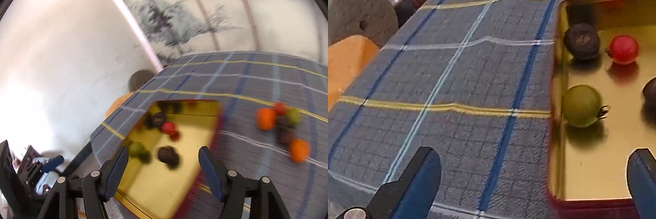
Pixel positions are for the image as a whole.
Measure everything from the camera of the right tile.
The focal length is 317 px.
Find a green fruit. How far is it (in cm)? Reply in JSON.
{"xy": [581, 106], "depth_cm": 25.5}
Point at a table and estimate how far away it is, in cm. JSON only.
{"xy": [480, 38], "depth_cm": 41.6}
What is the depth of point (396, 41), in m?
0.464
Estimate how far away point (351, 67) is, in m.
0.761
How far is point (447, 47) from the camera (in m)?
0.419
